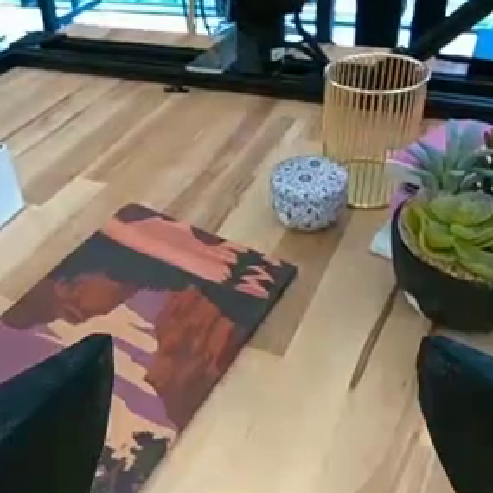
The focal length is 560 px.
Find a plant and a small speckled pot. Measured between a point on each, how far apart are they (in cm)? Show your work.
Plant: pixel (457, 230), depth ≈ 32.5 cm
Small speckled pot: pixel (307, 179), depth ≈ 45.5 cm
Gap across the image ≈ 8.0 cm
Depth gap = 45.5 - 32.5 = 13.0 cm
Total distance = √(gap across the image² + depth gap²) = √(8.0² + 13.0²) = 15.3 cm
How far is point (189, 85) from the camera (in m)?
0.72
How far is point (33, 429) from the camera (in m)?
0.07
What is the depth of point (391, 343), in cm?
37.2
